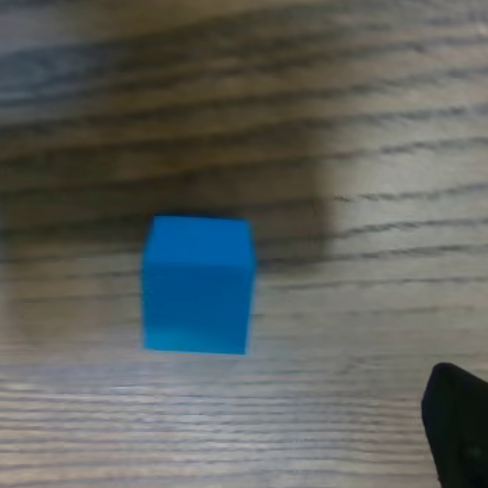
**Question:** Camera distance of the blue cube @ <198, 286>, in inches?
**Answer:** 4.2 in

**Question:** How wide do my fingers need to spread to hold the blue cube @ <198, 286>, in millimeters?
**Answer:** 26 mm

